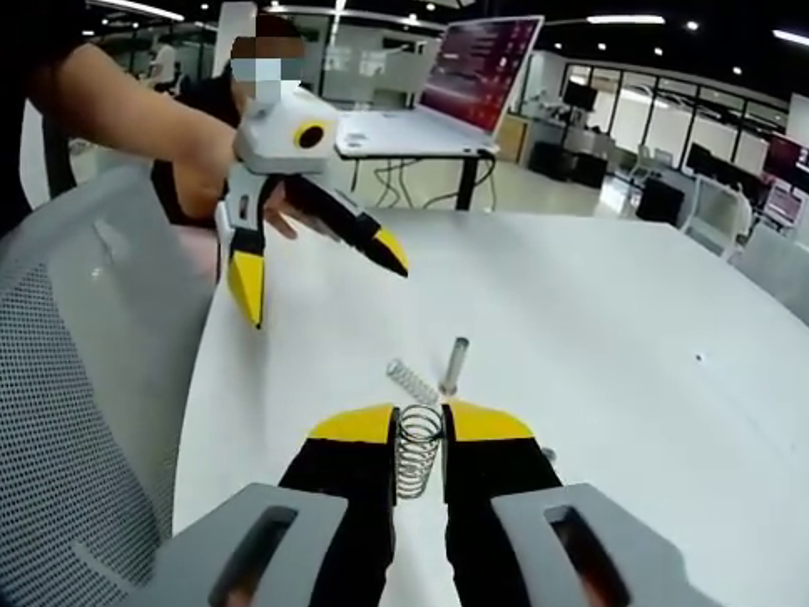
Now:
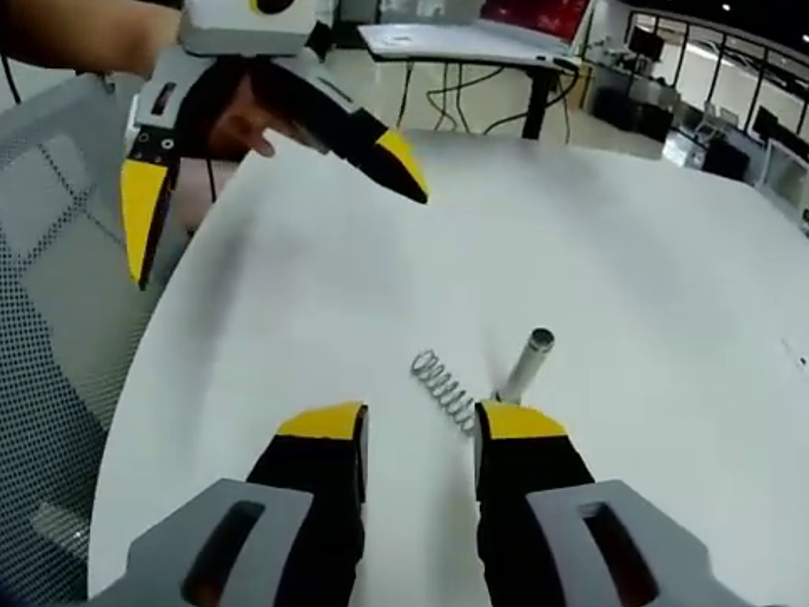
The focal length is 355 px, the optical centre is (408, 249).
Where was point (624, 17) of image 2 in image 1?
[559, 69]
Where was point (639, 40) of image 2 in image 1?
[573, 94]
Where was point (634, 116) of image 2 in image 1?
[569, 166]
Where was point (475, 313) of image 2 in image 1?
[423, 340]
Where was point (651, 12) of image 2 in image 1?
[585, 63]
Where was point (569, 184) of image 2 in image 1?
[491, 246]
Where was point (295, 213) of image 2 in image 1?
[289, 277]
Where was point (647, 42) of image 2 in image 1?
[581, 95]
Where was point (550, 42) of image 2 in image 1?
[476, 133]
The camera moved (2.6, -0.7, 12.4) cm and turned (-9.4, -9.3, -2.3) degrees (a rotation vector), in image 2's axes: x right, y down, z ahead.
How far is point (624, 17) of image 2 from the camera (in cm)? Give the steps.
Same point in image 1: (559, 69)
Lens distortion: too large to triangulate
Depth by eye ≈ 409.1 cm
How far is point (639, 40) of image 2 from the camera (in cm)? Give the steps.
Same point in image 1: (573, 94)
Lens distortion: too large to triangulate
Depth by eye ≈ 323.6 cm
